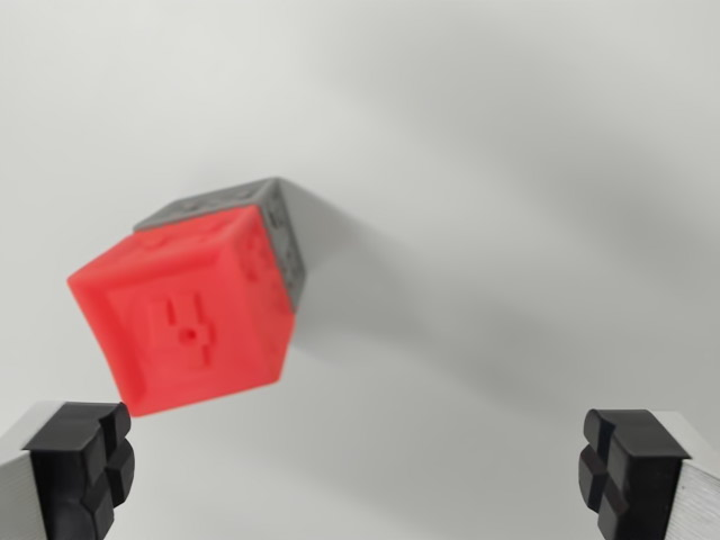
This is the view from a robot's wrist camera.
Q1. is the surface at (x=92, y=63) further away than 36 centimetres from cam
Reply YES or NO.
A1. NO

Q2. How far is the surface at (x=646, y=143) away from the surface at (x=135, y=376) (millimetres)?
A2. 248

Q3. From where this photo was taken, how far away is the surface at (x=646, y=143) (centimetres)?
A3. 27.7

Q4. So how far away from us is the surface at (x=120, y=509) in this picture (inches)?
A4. 13.1

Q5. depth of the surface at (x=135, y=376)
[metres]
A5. 0.192

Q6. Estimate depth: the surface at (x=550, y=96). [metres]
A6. 0.270

